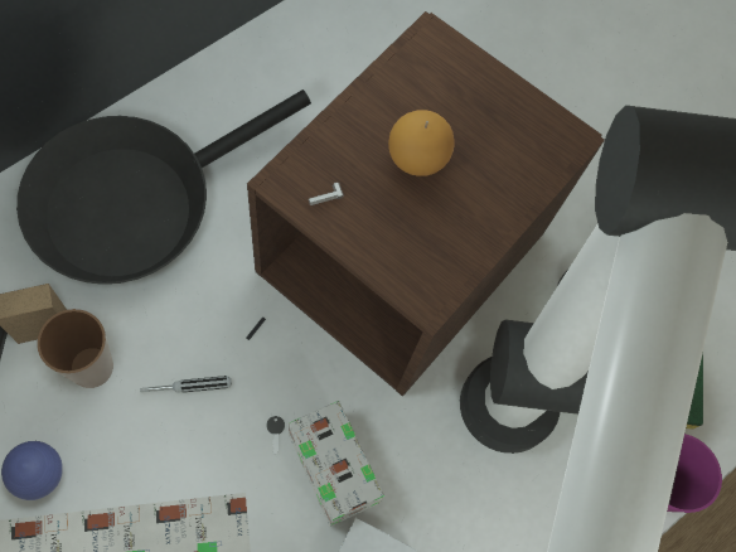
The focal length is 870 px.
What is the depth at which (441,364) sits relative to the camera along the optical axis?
3.610 ft

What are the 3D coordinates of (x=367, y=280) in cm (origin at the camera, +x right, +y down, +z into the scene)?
(-0.1, 0.4, 87.1)

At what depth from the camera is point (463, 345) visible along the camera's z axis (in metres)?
1.11

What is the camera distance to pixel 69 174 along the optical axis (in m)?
1.15

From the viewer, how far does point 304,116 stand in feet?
4.00

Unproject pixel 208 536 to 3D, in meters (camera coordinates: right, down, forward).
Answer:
(-0.184, 0.301, 0.998)

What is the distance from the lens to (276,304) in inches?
43.75

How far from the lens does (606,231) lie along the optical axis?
616 mm

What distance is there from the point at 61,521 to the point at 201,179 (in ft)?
1.48

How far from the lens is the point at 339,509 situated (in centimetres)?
95.3

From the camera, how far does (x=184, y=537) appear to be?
995 millimetres

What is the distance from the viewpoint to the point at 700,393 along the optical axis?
108.8cm

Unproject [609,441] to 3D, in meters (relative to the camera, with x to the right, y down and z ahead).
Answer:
(0.157, 0.108, 0.578)
